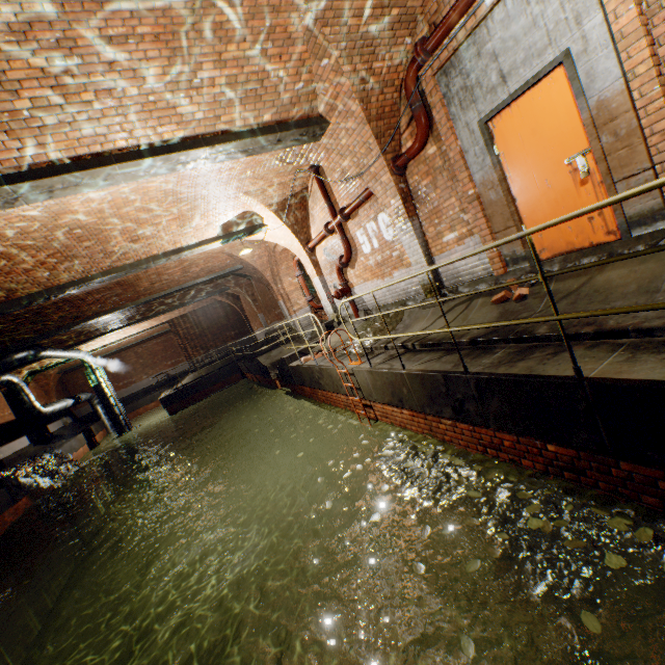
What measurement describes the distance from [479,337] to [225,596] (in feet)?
34.0

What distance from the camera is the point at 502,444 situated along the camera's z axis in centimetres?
394

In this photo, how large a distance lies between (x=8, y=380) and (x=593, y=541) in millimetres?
20147

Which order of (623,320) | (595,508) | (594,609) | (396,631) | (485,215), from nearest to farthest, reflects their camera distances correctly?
(595,508), (623,320), (594,609), (485,215), (396,631)

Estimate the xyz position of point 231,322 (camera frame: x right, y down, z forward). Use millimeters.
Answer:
(-7393, -720, 24266)

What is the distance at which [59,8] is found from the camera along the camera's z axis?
2.95 meters

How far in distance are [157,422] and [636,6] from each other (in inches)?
1303

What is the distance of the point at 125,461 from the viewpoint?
24.9 m

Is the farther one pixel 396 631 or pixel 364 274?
pixel 364 274

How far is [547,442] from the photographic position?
3377 millimetres

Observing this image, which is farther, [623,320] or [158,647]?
[158,647]

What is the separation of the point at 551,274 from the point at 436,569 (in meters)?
6.73

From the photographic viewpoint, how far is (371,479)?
8656mm

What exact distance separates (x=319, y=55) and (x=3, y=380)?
17780 millimetres

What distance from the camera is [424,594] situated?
21.7 ft

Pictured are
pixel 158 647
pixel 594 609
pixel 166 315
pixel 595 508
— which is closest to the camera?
pixel 595 508

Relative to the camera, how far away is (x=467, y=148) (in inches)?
200

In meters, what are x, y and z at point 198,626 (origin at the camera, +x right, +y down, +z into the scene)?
(-3.60, 7.91, 8.96)

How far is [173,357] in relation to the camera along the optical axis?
31.6m

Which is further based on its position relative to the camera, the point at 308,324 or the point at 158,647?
the point at 308,324

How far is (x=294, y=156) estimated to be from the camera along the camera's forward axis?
7012mm

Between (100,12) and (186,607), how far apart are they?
13.5m

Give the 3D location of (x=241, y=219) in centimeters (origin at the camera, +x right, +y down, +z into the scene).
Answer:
(-265, -329, 970)
